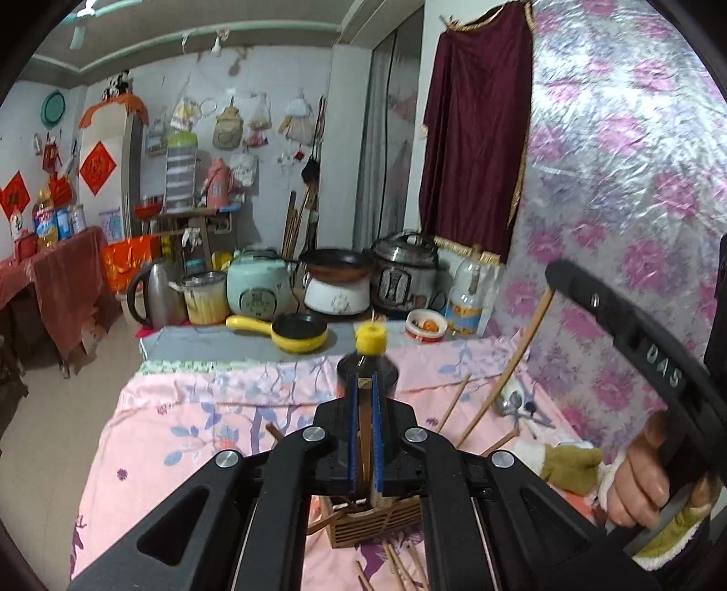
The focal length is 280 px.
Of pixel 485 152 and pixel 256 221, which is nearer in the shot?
pixel 485 152

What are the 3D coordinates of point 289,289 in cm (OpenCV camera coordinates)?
(-24.1, -6.4, 87.2)

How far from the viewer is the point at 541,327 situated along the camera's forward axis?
0.62 metres

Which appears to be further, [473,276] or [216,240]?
[216,240]

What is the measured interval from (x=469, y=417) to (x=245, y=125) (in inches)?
95.04

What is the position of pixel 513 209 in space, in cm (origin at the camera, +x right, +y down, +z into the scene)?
(39.2, -26.5, 63.0)

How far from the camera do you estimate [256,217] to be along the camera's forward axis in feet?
7.08

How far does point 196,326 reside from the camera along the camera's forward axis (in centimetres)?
75.9

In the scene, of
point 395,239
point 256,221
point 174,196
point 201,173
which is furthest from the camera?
point 256,221

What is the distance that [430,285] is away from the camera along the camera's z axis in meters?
0.98

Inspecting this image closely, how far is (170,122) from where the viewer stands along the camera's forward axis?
4.853 ft

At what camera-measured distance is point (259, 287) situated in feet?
2.59

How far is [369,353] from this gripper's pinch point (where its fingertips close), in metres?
0.18

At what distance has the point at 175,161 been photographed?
1415mm

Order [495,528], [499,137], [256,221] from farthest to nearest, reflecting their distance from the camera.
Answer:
[256,221], [499,137], [495,528]

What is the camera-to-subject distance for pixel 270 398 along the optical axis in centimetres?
52.2

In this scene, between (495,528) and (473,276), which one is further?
(473,276)

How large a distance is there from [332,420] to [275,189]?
2.37m

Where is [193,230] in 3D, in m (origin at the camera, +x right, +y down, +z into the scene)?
(-1.182, -0.546, 1.616)

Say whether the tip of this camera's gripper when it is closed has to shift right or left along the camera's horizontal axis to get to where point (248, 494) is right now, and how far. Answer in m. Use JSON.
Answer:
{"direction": "left", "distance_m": 0.033}

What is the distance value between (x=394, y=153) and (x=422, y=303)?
5.537ft

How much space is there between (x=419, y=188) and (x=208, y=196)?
1.47m

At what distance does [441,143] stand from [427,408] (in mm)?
941

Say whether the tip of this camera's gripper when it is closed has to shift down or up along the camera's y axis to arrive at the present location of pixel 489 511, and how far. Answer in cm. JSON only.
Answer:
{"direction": "down", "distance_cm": 2.0}

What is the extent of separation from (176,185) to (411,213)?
1.63 m

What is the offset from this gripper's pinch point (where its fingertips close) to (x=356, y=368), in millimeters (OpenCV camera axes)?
(-10, 31, 181)

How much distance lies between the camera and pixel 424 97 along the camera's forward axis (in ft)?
3.31
